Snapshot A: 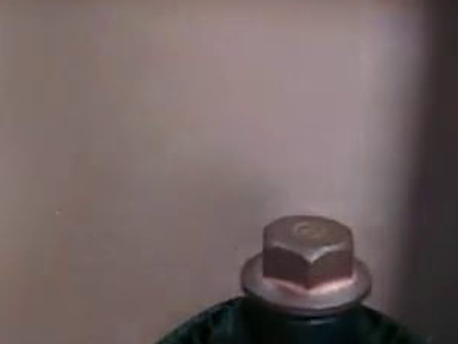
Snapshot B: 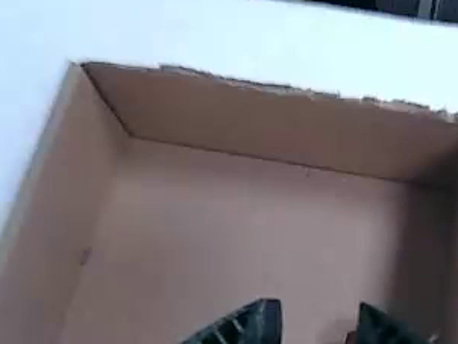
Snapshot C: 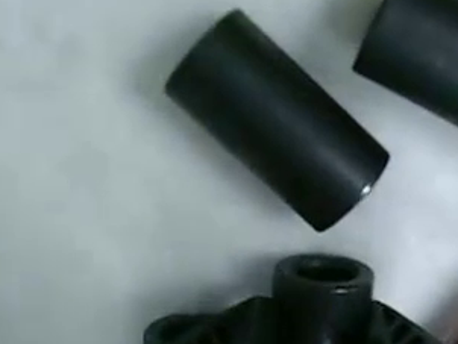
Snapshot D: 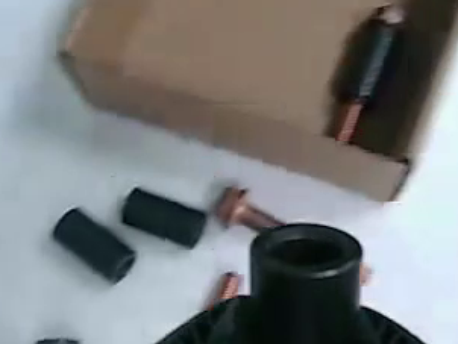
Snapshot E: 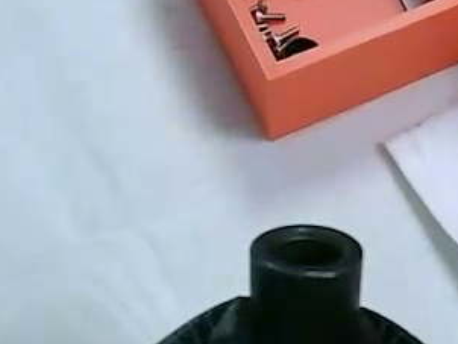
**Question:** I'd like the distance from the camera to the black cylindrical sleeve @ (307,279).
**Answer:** About 11.7cm.

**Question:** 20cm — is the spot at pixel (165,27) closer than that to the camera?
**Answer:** No.

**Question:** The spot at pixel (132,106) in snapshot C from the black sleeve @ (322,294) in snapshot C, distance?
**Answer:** About 4.3cm.

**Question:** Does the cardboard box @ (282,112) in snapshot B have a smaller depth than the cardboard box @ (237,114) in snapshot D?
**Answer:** Yes.

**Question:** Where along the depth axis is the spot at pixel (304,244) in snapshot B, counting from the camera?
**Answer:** About 25.6cm.

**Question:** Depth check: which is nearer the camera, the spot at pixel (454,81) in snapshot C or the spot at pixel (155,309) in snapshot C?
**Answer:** The spot at pixel (454,81) in snapshot C.

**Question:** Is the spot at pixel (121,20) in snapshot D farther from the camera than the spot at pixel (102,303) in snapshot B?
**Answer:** Yes.

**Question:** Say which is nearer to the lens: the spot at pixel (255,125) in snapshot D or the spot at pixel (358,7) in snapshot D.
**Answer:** The spot at pixel (255,125) in snapshot D.

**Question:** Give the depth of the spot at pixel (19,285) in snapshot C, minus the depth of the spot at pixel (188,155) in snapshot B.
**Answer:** -15.4cm.

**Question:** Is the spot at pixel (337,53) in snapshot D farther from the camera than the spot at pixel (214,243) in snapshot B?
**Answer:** Yes.

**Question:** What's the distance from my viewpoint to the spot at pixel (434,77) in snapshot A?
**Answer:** About 15.9cm.

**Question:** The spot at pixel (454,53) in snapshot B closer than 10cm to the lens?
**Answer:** No.

